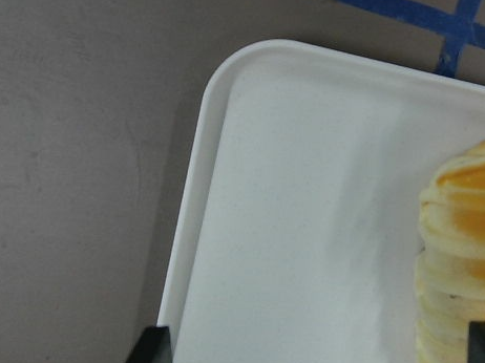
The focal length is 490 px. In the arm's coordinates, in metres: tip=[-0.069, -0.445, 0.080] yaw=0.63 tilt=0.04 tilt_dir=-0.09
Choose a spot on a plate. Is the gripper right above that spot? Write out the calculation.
Plate: at (289, 307)
Spot straight below the gripper: (299, 253)
Error right in the image ≈ -0.005 m
Error up in the image ≈ -0.029 m
Image right, in the arm's axes = (cos(yaw), sin(yaw)) = (cos(0.63), sin(0.63)) = (0.808, 0.589)
Image up, in the arm's axes = (-sin(yaw), cos(yaw)) = (-0.589, 0.808)
Move = error right · image right + error up · image up = -0.005 · (0.808, 0.589) + (-0.029) · (-0.589, 0.808) = (0.013, -0.026) m
Target = tip + move = (-0.069, -0.445) + (0.013, -0.026) = (-0.056, -0.471) m
Length of the move = √(0.013² + (-0.026)²) = 0.029 m
Lined up (within 0.02 m)? 0.029 ≥ 0.02, so no
